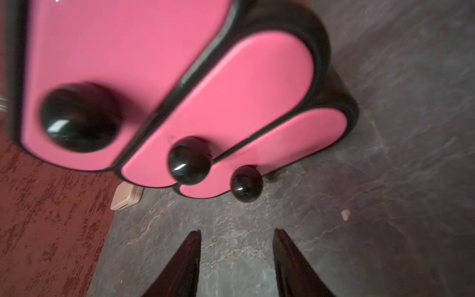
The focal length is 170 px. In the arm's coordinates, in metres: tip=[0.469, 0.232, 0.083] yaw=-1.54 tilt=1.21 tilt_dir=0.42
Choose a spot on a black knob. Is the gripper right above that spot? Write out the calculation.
Black knob: pixel (80, 112)
Going straight down, the gripper lands at: (295, 247)
Gap right in the picture ≈ -0.007 m
Gap up in the picture ≈ 0.038 m
Picture right, in the arm's axes = (cos(yaw), sin(yaw)) = (cos(-1.54), sin(-1.54)) = (0.031, -1.000)
Picture up, in the arm's axes = (-sin(yaw), cos(yaw)) = (1.000, 0.031)
Move = gap right * picture right + gap up * picture up = -0.007 * (0.031, -1.000) + 0.038 * (1.000, 0.031) = (0.038, 0.008) m
New position = tip + move = (0.469, 0.232) + (0.038, 0.008) = (0.507, 0.240) m
Distance to move = sqrt(0.038^2 + 0.008^2) = 0.039 m
Lined up (within 0.02 m)? 0.039 >= 0.02, so no
